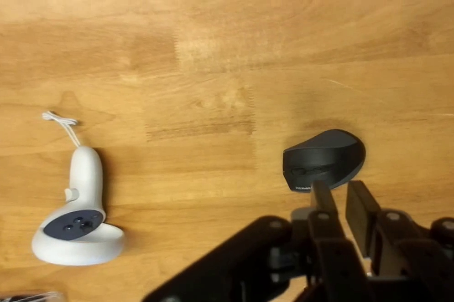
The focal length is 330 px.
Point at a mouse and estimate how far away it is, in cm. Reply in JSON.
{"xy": [319, 161], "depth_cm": 39.2}
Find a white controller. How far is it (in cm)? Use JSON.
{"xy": [86, 172], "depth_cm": 40.2}
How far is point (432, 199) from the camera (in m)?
0.440
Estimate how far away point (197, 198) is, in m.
0.439
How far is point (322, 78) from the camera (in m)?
0.403
